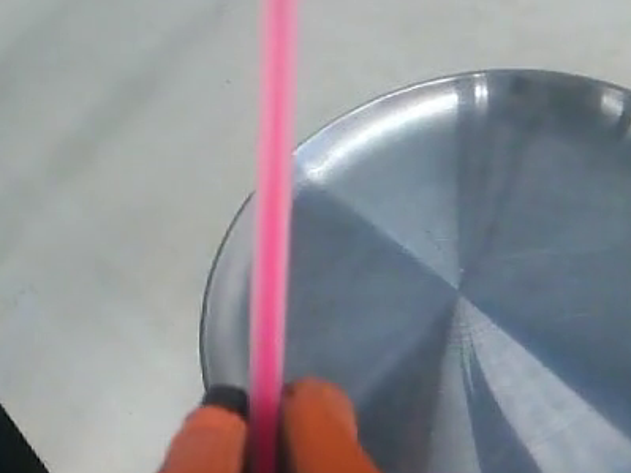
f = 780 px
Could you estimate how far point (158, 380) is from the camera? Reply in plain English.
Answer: From where the picture was taken, point (158, 380) is about 414 millimeters away.
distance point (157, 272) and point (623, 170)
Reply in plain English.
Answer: Point (157, 272) and point (623, 170) sit about 256 millimeters from each other.
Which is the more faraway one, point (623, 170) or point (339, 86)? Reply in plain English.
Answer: Checking point (623, 170) against point (339, 86), the farther from the camera turns out to be point (339, 86).
